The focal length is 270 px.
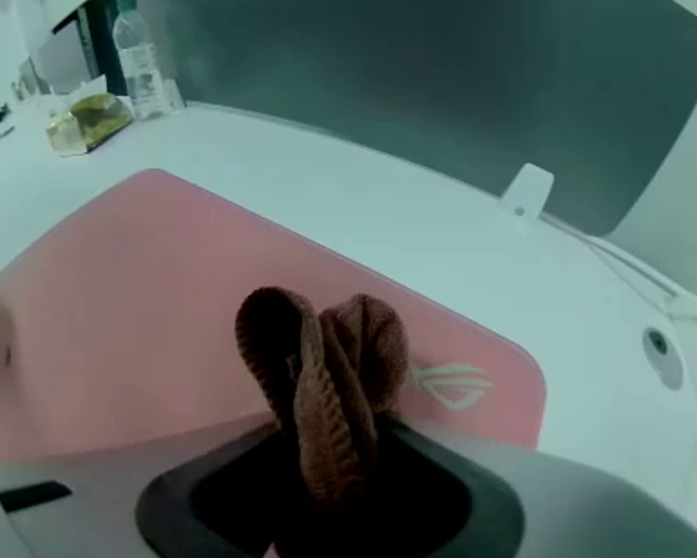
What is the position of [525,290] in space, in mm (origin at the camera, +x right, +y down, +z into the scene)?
(147, 10, 206)

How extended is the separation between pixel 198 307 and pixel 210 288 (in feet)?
0.053

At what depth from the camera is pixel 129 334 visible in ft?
0.490

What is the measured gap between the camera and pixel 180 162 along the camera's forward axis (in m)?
0.287

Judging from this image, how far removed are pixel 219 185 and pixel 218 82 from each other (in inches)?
9.67

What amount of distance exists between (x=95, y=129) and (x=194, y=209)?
13.08 inches

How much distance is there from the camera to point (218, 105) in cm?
38.8

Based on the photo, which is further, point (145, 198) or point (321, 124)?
point (321, 124)

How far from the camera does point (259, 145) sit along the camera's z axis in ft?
1.045

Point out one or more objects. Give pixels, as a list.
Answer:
- cloth (323, 365)

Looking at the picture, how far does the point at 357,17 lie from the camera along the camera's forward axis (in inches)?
8.37

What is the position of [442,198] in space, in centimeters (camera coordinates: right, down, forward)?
(9.9, -8.4, 27.4)

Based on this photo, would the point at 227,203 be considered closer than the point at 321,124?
Yes

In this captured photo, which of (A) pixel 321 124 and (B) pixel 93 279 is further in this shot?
(A) pixel 321 124

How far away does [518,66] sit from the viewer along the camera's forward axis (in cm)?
18.2

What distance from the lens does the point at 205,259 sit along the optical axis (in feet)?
0.637

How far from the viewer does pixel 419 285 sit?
0.199 m

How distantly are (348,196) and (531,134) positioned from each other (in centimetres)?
19.0
